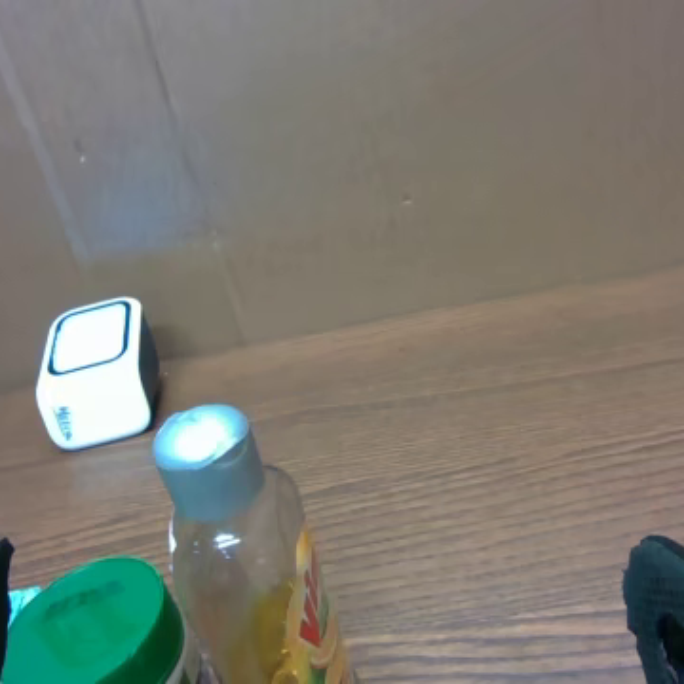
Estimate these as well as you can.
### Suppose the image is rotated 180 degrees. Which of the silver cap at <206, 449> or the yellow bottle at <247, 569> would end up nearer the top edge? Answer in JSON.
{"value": "the yellow bottle"}

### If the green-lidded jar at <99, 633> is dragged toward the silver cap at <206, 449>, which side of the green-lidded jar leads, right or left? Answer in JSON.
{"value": "right"}

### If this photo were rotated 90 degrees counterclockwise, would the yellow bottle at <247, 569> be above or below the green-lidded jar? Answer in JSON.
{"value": "above"}

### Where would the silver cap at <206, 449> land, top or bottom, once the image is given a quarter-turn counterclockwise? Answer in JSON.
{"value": "bottom"}

